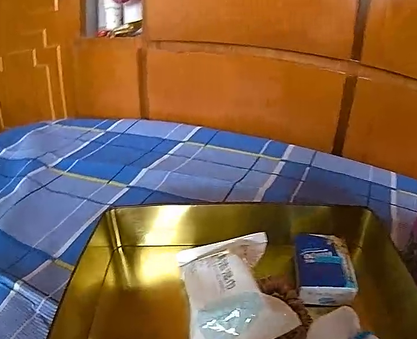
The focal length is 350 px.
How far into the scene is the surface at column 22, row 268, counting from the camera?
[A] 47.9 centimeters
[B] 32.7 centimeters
B

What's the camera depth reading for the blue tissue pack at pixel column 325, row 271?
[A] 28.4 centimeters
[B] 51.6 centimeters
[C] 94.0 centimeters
A

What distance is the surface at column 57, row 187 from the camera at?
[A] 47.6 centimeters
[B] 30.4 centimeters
A

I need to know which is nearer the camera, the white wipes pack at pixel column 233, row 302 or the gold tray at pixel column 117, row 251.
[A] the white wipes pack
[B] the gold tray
A

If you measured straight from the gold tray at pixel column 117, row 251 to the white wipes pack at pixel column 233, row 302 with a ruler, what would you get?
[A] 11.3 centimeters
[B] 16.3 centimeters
B

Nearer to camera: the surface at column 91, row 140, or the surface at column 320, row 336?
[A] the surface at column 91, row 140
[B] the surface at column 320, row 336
B

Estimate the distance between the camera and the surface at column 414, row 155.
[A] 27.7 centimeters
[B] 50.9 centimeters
B

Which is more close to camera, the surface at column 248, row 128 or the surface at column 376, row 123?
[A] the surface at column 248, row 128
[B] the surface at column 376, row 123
B

